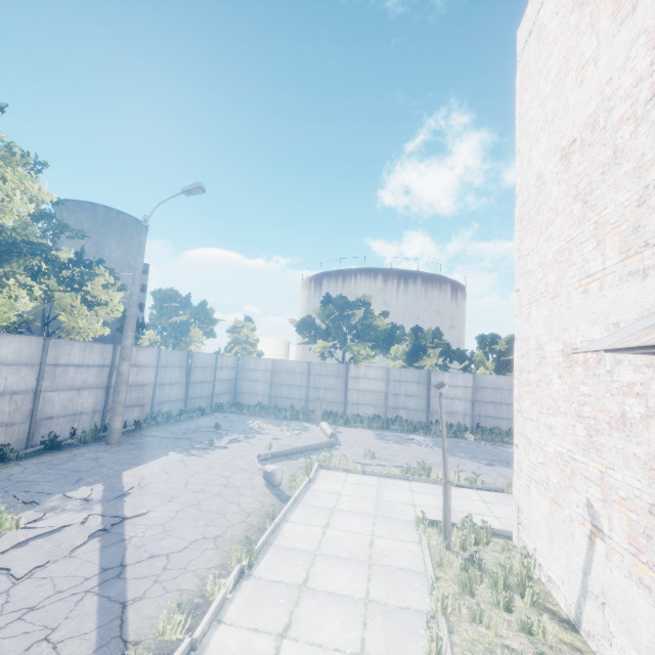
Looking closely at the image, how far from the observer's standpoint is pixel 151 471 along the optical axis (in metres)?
9.75

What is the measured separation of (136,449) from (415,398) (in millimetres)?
17258

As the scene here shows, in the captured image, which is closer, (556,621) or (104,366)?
(556,621)

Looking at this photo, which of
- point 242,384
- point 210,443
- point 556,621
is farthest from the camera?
point 242,384

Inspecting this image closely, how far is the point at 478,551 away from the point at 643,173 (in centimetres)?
640

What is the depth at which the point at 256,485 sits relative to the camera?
9.24 m

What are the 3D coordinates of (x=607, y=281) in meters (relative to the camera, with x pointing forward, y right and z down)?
(4.46, 3.81, -0.62)

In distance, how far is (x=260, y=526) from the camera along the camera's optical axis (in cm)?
697

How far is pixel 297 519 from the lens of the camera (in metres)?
7.42

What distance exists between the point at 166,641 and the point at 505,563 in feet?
18.3

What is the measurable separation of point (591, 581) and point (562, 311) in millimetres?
3926

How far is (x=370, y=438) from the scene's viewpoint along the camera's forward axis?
54.7 ft

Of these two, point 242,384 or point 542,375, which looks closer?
point 542,375

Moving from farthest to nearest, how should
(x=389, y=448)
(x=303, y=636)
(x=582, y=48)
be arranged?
(x=389, y=448), (x=582, y=48), (x=303, y=636)

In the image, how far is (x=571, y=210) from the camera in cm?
546

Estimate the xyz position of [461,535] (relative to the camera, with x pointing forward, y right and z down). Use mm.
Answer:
(6688, 2727, 4253)

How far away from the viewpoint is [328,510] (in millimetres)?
8008

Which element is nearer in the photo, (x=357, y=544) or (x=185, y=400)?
(x=357, y=544)

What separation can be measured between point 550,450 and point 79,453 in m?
13.3

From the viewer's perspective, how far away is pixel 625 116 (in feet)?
14.0

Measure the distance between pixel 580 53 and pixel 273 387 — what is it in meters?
23.1

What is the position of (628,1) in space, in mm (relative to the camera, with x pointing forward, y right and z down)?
(4320, 3976, -4300)

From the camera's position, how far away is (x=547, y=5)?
6840mm
